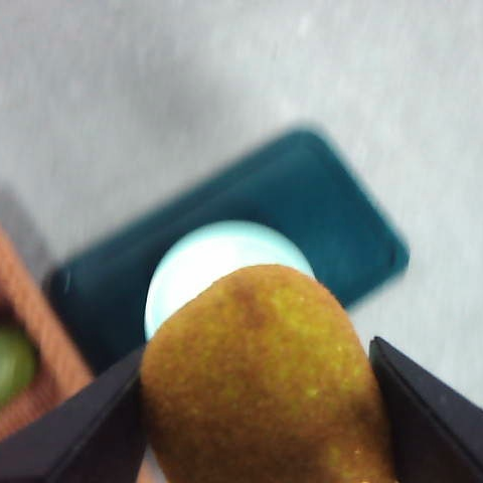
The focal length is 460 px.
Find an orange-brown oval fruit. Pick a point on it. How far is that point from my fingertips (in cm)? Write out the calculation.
Where the fingertips would meet: at (270, 351), depth ≈ 12.3 cm
Orange-brown oval fruit: at (265, 386), depth ≈ 9.2 cm
Ahead = object depth − fingertip depth = 9.2 − 12.3 = -3.1 cm
Right of the fingertips ≈ -0.1 cm
Down from the fingertips ≈ -0.1 cm
Straight-line distance = √(ahead² + right² + down²) = √((-3.1)² + (-0.1)² + (-0.1)²) = 3.1 cm
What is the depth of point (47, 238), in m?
0.379
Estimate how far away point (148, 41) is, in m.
0.427
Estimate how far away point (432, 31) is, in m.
0.452
